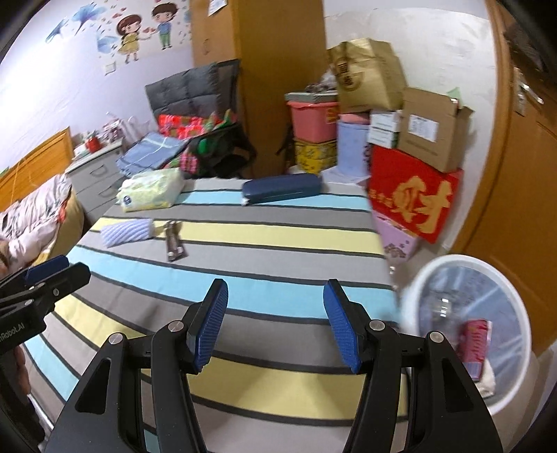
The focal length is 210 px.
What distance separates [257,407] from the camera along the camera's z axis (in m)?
0.132

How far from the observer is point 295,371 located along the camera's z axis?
15.7cm

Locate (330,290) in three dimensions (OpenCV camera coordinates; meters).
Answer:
(0.030, 0.030, 0.104)

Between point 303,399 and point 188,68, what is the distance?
5.964 ft

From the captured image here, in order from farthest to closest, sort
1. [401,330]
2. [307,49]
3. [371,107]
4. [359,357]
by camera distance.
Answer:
[307,49] > [371,107] > [401,330] > [359,357]

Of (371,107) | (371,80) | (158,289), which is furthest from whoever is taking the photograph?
(371,107)

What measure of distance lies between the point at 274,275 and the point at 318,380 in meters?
0.129

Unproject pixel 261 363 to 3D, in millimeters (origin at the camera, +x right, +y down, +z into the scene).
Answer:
(-10, 119, 165)

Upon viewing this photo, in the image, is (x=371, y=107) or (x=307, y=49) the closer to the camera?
(x=371, y=107)

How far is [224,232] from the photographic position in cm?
31.5

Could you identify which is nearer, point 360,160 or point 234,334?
point 234,334

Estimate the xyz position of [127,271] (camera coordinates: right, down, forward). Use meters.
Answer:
(-0.213, 0.060, 0.258)

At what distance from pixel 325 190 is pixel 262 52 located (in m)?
0.821

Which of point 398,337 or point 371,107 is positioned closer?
point 398,337

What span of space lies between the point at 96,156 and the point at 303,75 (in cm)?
118.2

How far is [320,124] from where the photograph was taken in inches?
34.85

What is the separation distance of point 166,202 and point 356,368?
407 millimetres

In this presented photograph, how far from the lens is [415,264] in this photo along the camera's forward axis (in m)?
0.832

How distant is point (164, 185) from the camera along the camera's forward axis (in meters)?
0.369

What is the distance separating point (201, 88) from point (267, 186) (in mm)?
613

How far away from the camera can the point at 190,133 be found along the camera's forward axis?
2.536 ft

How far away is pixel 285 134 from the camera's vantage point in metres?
1.053

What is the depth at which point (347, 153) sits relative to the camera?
0.889 m
